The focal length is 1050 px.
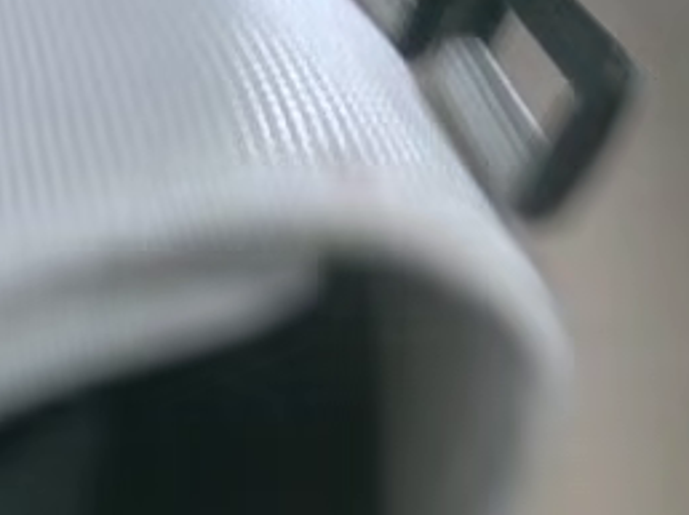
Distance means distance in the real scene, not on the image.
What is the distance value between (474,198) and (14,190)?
38 mm

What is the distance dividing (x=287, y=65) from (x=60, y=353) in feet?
0.104

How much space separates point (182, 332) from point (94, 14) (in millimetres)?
36

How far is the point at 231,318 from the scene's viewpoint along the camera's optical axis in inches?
3.17

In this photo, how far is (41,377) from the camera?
0.256 feet

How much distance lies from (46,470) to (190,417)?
0.49 inches

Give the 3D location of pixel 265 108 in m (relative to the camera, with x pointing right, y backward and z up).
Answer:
(-0.006, -0.086, 0.012)

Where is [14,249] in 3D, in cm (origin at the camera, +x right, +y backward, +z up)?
(-2.5, -7.8, 0.1)

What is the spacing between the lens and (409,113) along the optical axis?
0.317ft

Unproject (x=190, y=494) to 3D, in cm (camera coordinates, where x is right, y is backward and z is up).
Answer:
(-1.2, -8.2, -1.9)

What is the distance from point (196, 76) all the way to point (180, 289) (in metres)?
0.021

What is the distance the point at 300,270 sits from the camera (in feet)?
0.262

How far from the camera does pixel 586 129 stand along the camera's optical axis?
14.8 centimetres

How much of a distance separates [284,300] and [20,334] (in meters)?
0.020

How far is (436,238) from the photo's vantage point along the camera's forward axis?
0.082 metres

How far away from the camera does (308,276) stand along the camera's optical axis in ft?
0.264

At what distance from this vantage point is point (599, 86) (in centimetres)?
14.7

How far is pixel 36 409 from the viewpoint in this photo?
7.9 cm
